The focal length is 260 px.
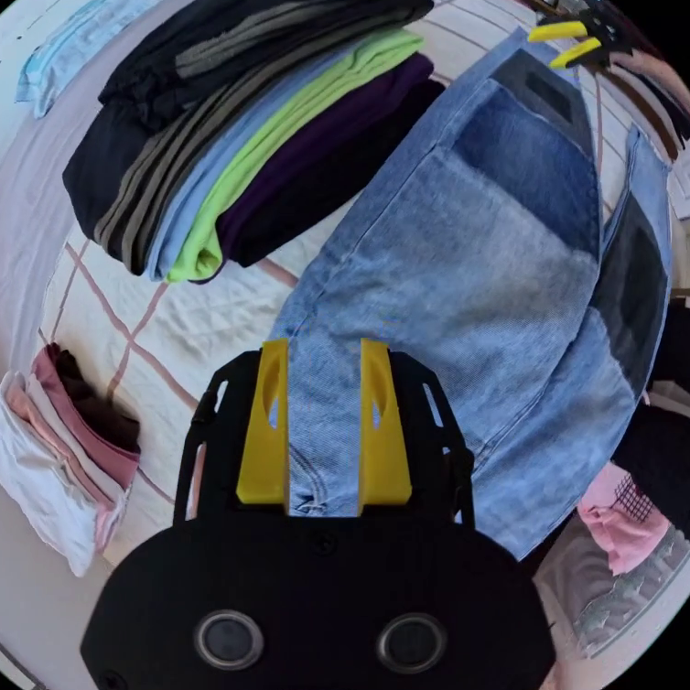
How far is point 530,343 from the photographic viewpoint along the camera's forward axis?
22.7 centimetres

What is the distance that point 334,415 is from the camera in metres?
0.249

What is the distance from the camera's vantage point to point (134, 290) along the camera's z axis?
0.265m

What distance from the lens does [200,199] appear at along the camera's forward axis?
15.7 cm

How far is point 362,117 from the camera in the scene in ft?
0.654

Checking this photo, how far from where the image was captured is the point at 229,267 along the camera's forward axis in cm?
25.8

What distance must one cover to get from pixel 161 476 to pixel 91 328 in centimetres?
25.8

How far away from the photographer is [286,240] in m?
0.249

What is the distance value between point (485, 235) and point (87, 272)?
562 millimetres

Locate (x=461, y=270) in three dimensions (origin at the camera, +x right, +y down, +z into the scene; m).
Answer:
(0.122, -0.076, 0.246)

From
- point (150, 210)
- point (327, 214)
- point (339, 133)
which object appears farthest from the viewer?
point (327, 214)

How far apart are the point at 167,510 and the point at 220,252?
1.344ft

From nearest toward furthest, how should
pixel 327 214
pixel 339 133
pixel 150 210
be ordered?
1. pixel 150 210
2. pixel 339 133
3. pixel 327 214

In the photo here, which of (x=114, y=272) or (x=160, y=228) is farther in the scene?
(x=114, y=272)

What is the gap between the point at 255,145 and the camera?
0.160 metres

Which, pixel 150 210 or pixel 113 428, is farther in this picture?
pixel 113 428

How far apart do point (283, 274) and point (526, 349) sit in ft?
0.863

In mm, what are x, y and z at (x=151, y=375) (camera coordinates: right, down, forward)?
(-253, 41, 274)

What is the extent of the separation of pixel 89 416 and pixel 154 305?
21.0 cm

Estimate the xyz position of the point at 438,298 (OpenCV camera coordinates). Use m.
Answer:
(0.095, -0.046, 0.248)

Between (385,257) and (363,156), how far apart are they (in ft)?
0.387

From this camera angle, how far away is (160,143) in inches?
5.12

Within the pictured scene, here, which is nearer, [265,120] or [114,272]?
[265,120]
